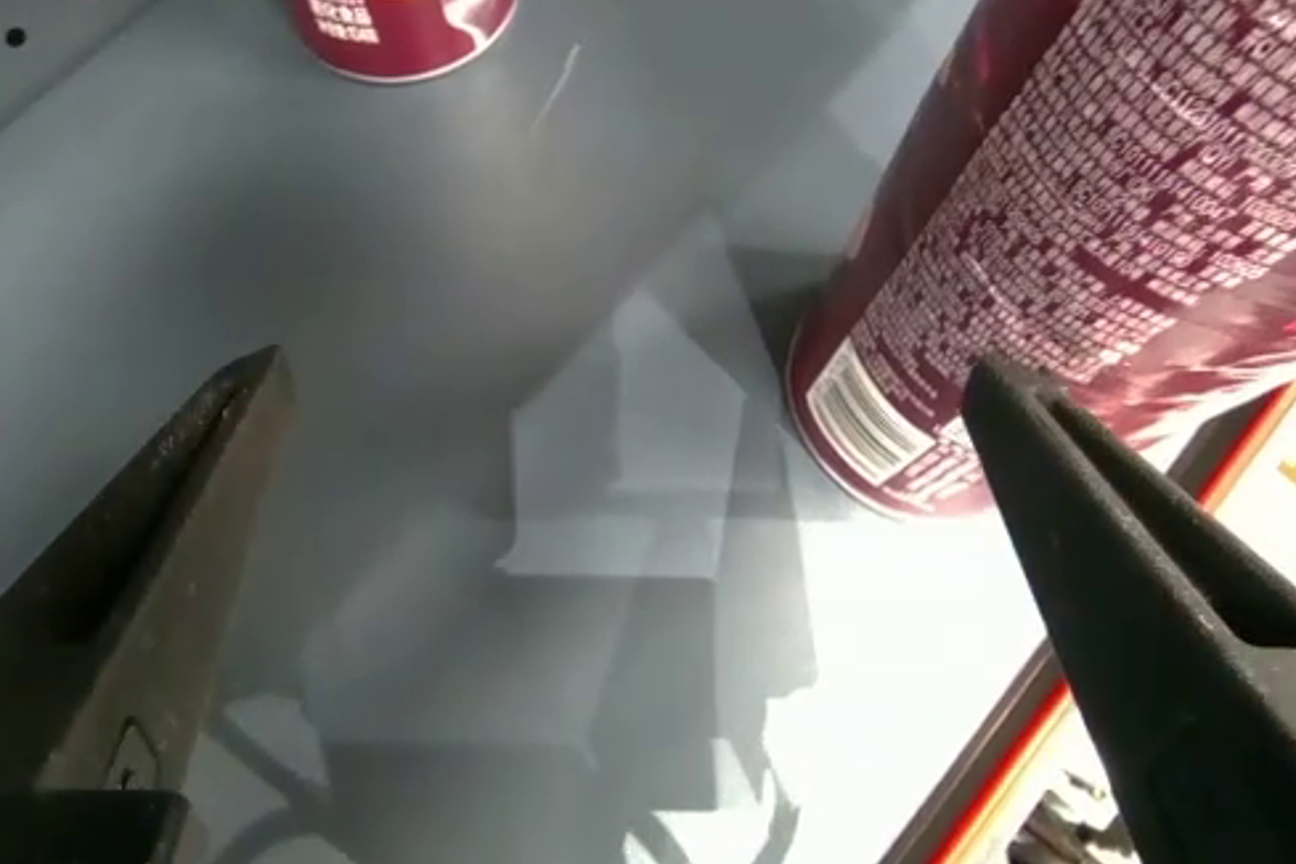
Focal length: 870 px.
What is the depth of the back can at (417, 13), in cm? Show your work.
True size ~ 5.8 cm
Edges: (290, 13), (512, 13)
Apparent size = 512 - 290 = 222 px
Depth = focal length * true size / apparent size = 870 * 5.8 / 222 = 22.7 cm
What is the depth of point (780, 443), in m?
0.20
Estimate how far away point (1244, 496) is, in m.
0.19
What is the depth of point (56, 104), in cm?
23.5
